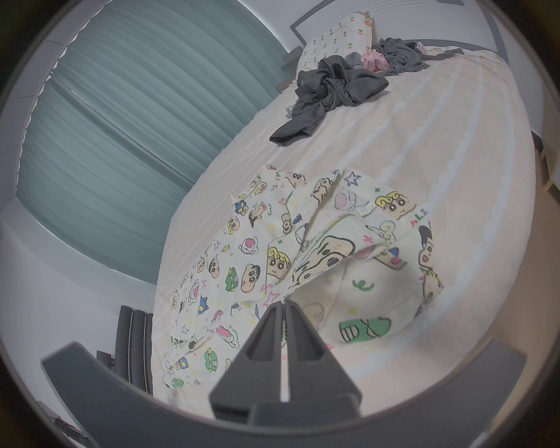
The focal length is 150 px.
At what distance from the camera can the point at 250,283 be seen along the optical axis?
0.23m

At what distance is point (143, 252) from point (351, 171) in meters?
2.26

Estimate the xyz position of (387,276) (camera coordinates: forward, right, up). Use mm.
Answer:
(113, 96, -46)

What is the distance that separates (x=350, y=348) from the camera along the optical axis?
0.11m

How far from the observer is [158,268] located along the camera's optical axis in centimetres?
169.5

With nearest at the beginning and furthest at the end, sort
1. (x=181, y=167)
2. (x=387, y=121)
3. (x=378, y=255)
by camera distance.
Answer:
(x=378, y=255), (x=387, y=121), (x=181, y=167)

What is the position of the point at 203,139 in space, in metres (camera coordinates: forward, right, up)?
(1.194, -0.707, 0.790)

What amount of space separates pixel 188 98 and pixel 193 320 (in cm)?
158.1

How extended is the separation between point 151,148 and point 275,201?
1.52 m

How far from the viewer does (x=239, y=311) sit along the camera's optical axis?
20.4cm

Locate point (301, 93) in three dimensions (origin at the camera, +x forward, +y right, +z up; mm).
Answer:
(388, 70, 419)

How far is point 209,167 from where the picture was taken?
1.07 metres

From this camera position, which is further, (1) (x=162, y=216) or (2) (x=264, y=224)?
(1) (x=162, y=216)

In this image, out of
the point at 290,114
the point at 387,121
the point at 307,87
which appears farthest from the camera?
the point at 290,114

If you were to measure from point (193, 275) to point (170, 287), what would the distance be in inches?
9.20

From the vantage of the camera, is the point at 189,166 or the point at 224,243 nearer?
the point at 224,243

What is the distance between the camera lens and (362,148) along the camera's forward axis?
0.756 feet

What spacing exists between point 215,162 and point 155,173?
2.370 feet

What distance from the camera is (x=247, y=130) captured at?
2.947 feet

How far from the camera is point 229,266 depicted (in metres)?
0.30

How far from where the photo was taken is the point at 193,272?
0.40 meters

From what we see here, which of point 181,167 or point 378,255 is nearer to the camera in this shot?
point 378,255

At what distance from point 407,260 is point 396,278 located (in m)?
0.02
